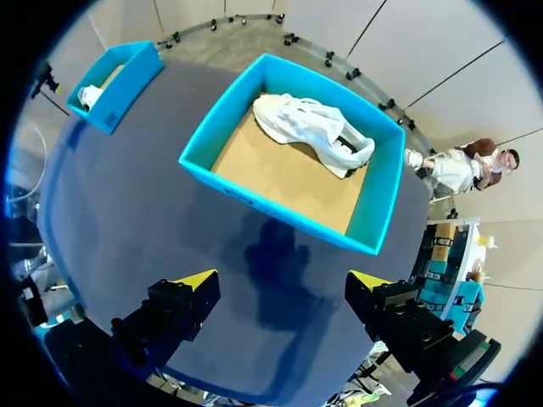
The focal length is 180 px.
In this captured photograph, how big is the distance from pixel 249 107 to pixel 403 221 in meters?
0.553

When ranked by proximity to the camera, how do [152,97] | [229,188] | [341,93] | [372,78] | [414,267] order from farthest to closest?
[372,78] > [414,267] > [152,97] > [341,93] > [229,188]

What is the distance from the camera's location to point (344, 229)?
0.419 metres

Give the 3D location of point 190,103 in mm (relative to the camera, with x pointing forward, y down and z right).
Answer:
(382, -293, -257)

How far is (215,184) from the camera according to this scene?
0.307 metres

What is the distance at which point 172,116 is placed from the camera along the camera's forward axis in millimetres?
371

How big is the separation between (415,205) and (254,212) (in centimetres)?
51.2

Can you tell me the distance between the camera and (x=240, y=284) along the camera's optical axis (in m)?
0.372

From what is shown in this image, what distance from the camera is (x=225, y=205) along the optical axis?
0.381m

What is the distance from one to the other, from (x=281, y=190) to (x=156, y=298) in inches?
13.83

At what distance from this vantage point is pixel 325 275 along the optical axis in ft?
1.334

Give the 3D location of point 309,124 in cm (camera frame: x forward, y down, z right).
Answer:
(31.8, -16.5, 5.0)

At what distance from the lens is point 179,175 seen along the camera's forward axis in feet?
1.201

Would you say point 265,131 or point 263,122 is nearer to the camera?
point 263,122

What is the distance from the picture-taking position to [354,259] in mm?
423

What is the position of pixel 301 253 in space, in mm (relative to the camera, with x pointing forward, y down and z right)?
(401, 102, 42)

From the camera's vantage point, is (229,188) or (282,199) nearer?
(229,188)

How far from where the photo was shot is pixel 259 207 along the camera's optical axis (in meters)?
0.347

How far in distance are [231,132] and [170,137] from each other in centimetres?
16.7

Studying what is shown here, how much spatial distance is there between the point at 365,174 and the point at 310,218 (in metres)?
0.201

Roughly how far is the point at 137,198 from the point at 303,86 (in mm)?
492

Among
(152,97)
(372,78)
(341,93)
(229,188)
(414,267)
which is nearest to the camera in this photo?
(229,188)
